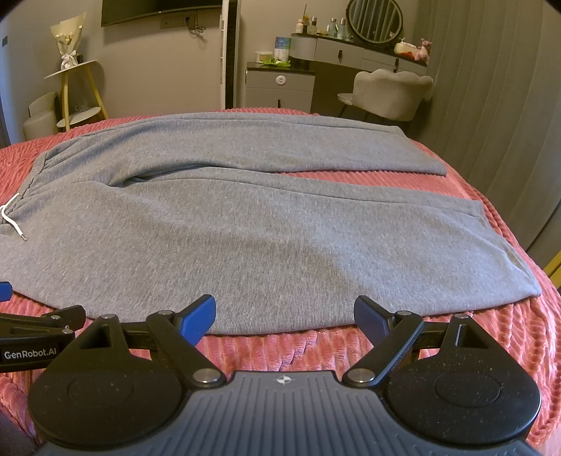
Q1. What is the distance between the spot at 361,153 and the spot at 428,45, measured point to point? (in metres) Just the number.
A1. 1.548

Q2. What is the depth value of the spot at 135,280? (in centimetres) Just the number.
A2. 26.7

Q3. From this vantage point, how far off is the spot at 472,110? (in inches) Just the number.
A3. 40.6

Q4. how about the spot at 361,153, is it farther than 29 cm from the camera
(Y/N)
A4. Y

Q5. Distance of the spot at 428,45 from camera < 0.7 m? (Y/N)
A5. N

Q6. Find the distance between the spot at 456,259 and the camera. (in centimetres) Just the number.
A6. 34.1

